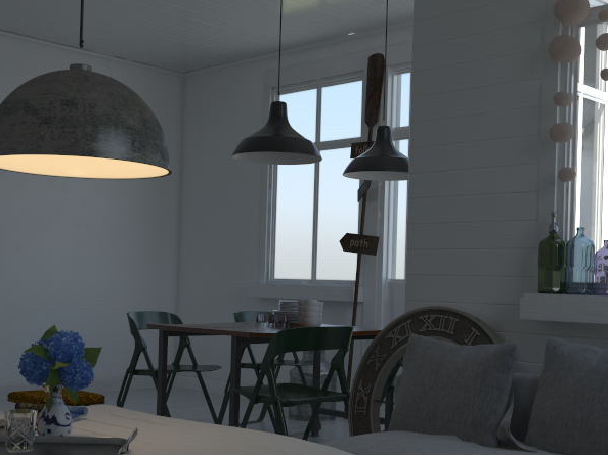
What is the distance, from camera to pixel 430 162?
522cm

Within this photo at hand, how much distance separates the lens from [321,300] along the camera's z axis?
28.7 feet

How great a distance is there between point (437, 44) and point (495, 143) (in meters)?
0.73

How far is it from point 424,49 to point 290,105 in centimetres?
435

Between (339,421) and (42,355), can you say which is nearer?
(42,355)

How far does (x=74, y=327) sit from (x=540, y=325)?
245 inches

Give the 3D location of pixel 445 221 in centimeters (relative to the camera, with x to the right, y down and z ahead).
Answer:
(80, -3, 512)

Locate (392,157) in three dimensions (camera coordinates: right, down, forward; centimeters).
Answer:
(69, -54, 714)

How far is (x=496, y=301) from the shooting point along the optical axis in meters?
4.84

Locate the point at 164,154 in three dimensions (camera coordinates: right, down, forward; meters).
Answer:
(-0.44, -0.23, 2.89)

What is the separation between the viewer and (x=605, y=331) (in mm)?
4397

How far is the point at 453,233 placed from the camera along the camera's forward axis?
5072 millimetres

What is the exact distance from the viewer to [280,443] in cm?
292

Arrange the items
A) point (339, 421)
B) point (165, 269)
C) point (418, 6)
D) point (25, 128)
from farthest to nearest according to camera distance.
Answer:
point (165, 269) → point (339, 421) → point (418, 6) → point (25, 128)

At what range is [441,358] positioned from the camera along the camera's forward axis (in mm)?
4365

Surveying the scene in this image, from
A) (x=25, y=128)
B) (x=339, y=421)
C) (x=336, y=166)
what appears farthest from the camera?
(x=336, y=166)

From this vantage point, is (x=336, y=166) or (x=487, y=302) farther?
(x=336, y=166)

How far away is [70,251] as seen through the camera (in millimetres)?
9644

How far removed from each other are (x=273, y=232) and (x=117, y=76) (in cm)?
250

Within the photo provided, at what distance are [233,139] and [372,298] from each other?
8.75 feet

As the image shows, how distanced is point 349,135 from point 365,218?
887mm

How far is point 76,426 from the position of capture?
3167mm
